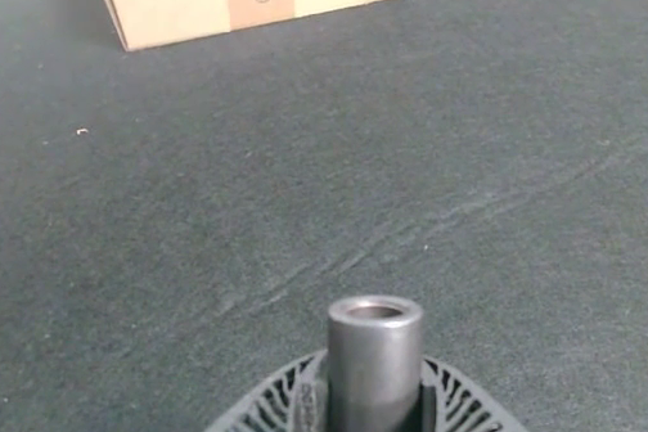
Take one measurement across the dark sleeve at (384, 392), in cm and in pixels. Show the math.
Physical size ≈ 1.9 cm
Endpoints: (328, 392), (421, 392)
Size in the image = 421 − 328 = 93 px
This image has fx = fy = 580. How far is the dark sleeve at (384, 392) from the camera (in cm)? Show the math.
Depth = focal length × physical size / size in the image = 580 × 1.9 / 93 = 11.8 cm
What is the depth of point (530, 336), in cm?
25.3
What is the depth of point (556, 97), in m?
0.352
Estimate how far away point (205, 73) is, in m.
0.337
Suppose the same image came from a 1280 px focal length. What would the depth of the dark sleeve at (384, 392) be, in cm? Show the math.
Depth = focal length × physical size / size in the image = 1280 × 1.9 / 93 = 26.2 cm
